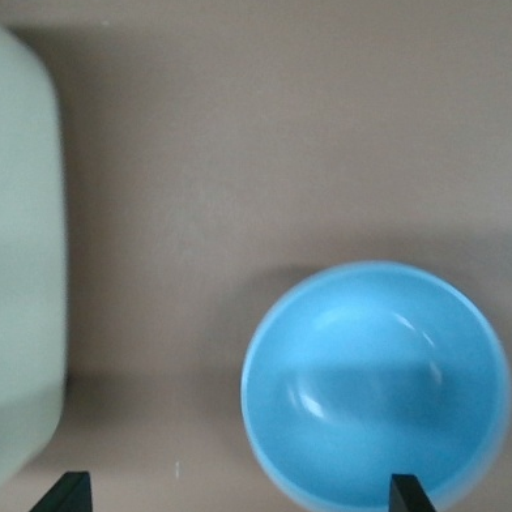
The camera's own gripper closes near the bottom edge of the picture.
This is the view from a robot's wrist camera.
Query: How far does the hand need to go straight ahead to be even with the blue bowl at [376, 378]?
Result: 5.0 inches.
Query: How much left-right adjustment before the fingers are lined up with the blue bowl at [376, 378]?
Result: Right 2.8 inches.
